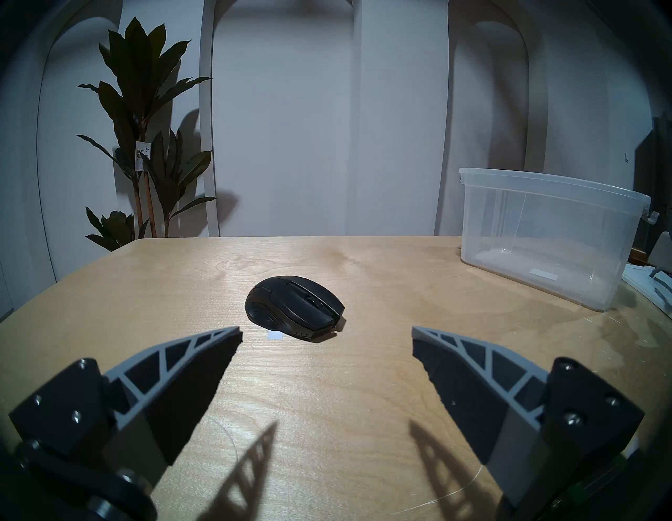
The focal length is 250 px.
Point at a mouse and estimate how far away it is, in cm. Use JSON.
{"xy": [295, 308], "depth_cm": 23.5}
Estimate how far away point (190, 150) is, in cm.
118.7
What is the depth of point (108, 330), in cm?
22.7
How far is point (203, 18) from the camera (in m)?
0.994
